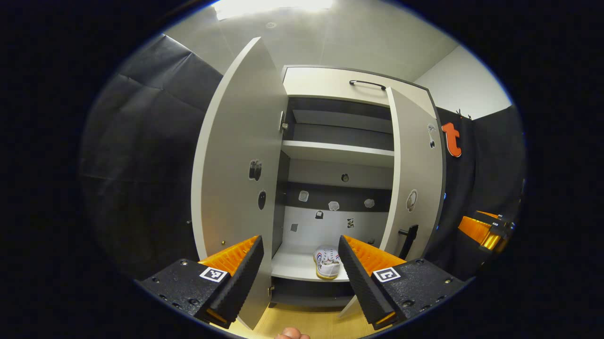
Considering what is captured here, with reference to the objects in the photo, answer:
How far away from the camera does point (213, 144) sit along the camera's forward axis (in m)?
0.13

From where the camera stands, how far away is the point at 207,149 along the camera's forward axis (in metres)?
0.12

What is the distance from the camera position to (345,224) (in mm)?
640

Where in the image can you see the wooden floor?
(306, 320)

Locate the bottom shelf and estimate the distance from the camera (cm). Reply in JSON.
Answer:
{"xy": [292, 266], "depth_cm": 44.5}

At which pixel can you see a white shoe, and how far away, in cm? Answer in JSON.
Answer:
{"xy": [327, 262], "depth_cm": 41.7}

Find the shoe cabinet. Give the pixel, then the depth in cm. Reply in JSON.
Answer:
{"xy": [337, 84], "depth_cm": 38.5}

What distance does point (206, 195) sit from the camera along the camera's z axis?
12.6 cm

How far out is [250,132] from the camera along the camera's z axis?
0.696 feet

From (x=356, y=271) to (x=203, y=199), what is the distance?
150mm

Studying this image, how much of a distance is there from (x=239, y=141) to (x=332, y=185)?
52.0 centimetres

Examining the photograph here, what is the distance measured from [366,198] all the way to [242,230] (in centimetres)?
57.2

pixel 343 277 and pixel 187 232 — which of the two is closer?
pixel 343 277

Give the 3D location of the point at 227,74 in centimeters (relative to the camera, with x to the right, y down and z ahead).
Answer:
(-9.0, -13.4, 13.0)

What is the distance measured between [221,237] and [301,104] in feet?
1.53

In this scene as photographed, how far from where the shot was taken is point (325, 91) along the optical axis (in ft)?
1.26

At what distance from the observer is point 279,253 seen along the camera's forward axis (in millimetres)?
538

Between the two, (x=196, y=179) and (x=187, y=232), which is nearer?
(x=196, y=179)

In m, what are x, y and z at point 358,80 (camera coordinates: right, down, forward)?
(0.186, -0.339, 0.380)

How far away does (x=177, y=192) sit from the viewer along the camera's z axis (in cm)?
49.8

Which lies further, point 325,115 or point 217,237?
point 325,115
